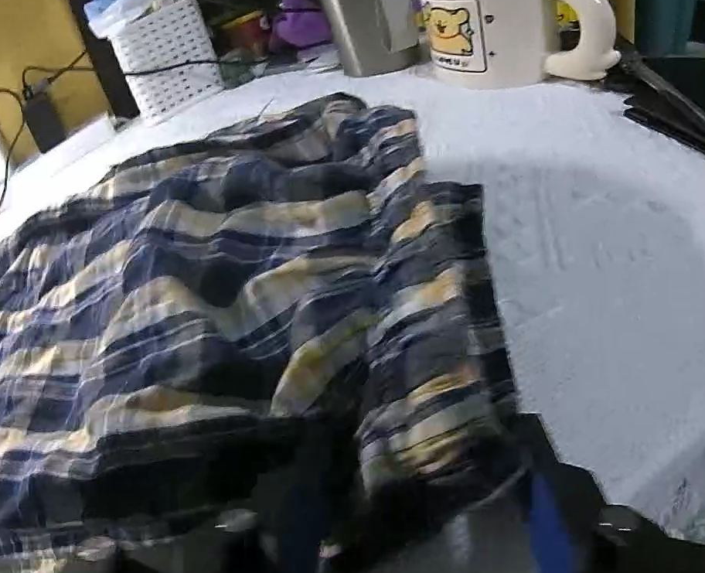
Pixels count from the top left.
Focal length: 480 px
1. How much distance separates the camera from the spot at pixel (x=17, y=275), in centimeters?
23.1
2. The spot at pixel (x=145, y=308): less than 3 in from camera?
No
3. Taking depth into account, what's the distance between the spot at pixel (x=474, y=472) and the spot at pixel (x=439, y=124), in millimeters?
226
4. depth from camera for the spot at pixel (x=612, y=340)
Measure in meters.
0.133
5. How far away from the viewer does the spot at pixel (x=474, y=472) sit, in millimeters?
90
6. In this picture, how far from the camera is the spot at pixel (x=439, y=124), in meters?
0.270
